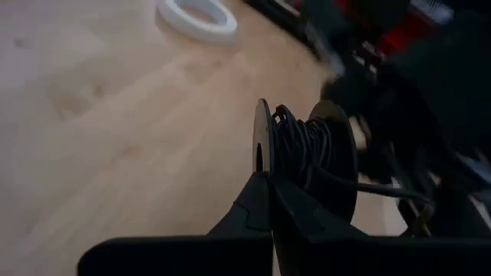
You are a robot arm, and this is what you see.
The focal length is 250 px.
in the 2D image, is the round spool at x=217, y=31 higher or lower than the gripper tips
higher
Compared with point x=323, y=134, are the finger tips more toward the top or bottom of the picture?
bottom
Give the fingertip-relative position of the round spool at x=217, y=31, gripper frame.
left by 51 millimetres, then up by 79 millimetres, then forward by 266 millimetres
